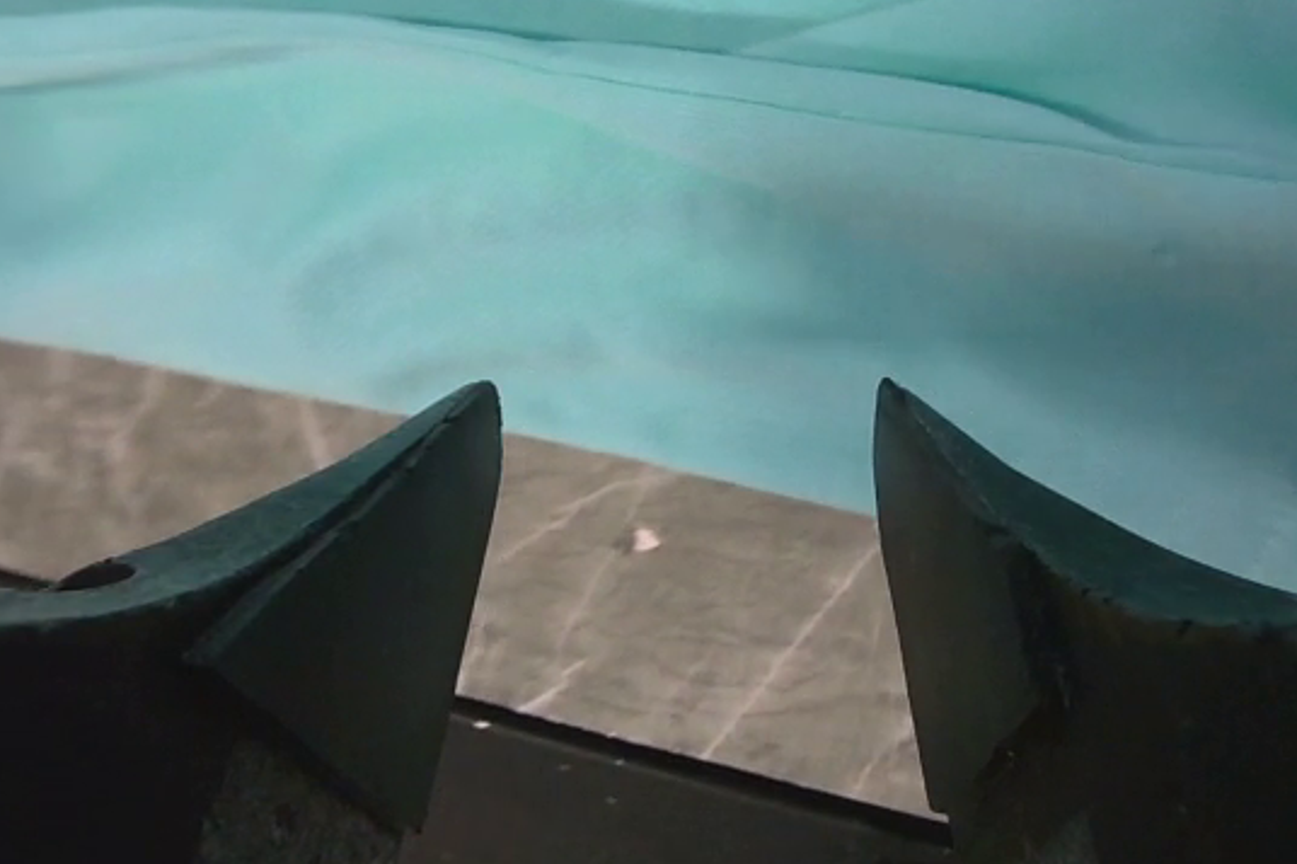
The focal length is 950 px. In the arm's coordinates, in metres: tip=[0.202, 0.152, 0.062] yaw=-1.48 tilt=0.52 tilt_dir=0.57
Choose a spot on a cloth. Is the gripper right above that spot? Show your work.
Cloth: at (673, 78)
Going straight down, the gripper lands at: (762, 276)
Error right in the image ≈ -0.018 m
Error up in the image ≈ 0.041 m
Image right, in the arm's axes = (cos(yaw), sin(yaw)) = (cos(-1.48), sin(-1.48)) = (0.091, -0.996)
Image up, in the arm's axes = (-sin(yaw), cos(yaw)) = (0.996, 0.091)
Move = error right × image right + error up × image up = -0.018 × (0.091, -0.996) + 0.041 × (0.996, 0.091) = (0.039, 0.022) m
Target = tip + move = (0.202, 0.152) + (0.039, 0.022) = (0.241, 0.174) m
Distance to move = √(0.039² + 0.022²) = 0.045 m
Lined up (within 0.02 m)? 0.045 ≥ 0.02, so no
